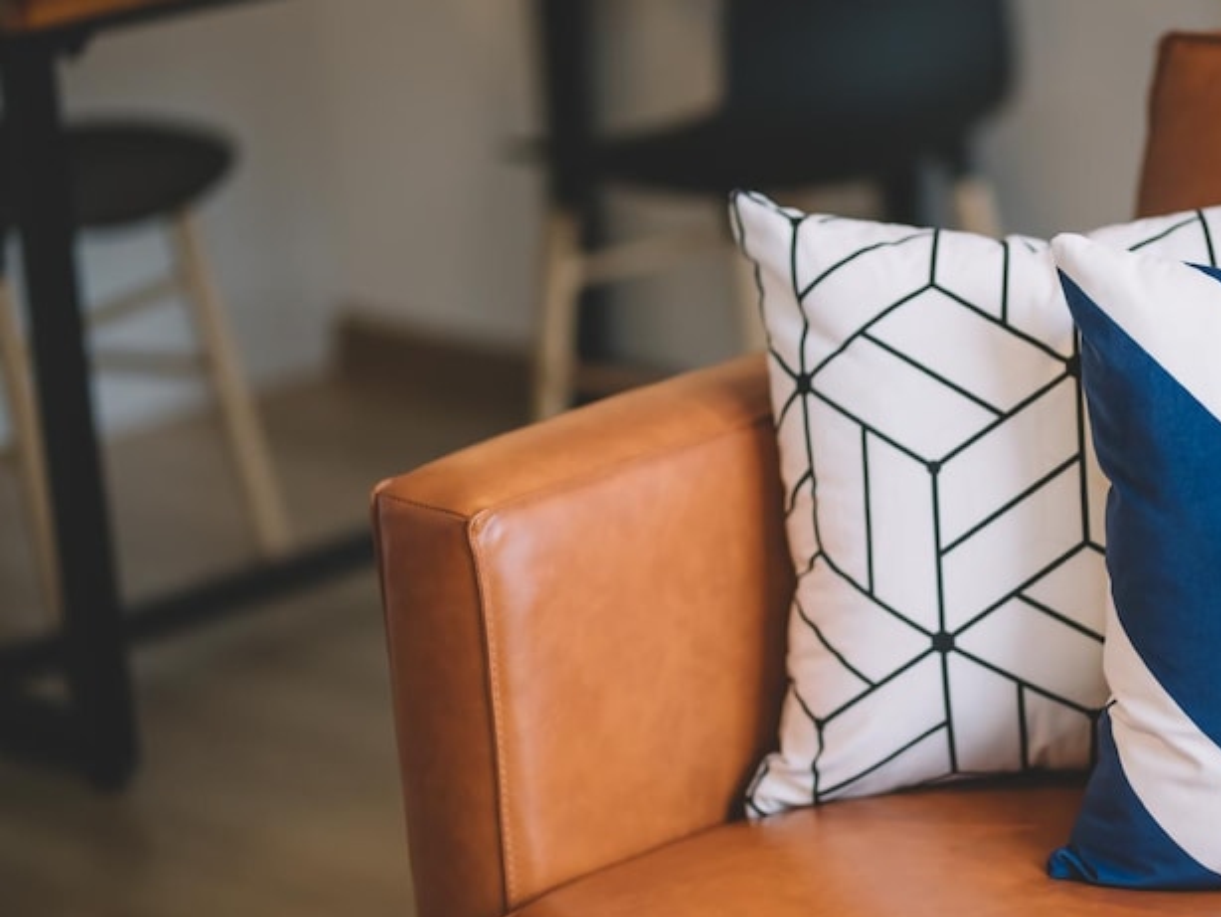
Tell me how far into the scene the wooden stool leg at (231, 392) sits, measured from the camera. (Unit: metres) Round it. 3.9m
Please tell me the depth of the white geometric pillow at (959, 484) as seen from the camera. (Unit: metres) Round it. 2.3m
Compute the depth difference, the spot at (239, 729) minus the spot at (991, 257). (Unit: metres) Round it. 1.2m
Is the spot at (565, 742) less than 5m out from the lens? yes
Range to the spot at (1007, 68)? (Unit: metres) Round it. 3.8m
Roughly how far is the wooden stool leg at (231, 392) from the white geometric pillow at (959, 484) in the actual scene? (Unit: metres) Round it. 1.8m
